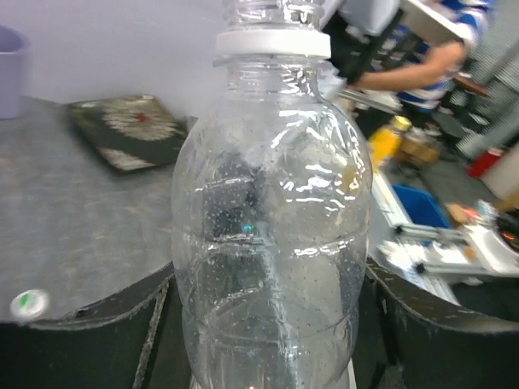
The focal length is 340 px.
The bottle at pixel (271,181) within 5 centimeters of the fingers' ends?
No

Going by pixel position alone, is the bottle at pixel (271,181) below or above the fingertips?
Above

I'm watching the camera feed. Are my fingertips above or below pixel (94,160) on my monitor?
Below

